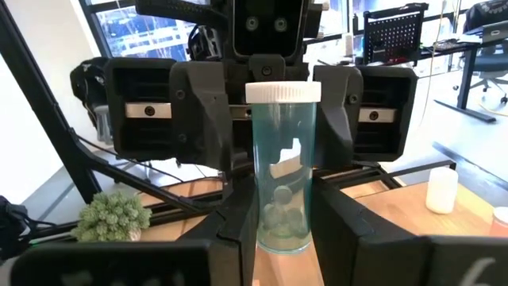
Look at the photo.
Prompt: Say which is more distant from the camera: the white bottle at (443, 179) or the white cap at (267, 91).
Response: the white bottle

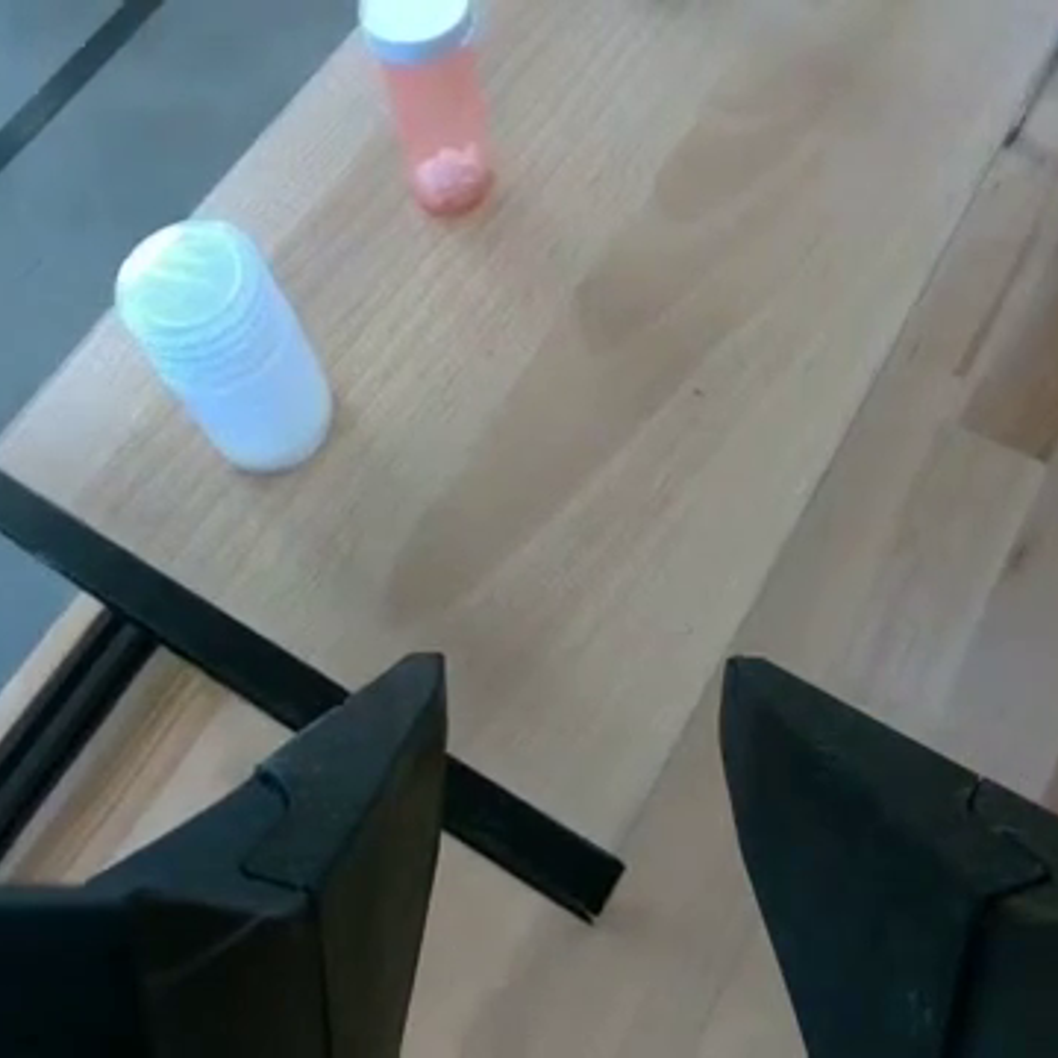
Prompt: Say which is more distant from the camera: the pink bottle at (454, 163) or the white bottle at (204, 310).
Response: the pink bottle

